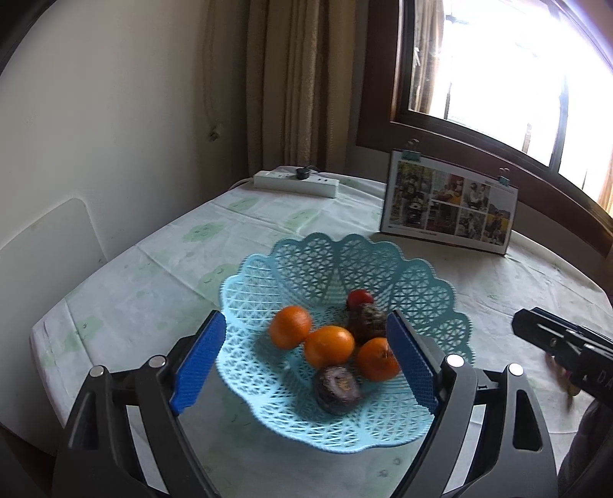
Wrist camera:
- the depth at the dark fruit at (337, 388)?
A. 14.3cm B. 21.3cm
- A. 14.3cm
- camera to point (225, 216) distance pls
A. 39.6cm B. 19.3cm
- A. 39.6cm
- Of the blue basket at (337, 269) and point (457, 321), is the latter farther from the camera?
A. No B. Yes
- A. No
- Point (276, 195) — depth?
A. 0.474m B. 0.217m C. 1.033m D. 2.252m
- A. 0.474m
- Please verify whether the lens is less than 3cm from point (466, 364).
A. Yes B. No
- B. No
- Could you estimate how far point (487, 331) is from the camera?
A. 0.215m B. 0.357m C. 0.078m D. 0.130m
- A. 0.215m
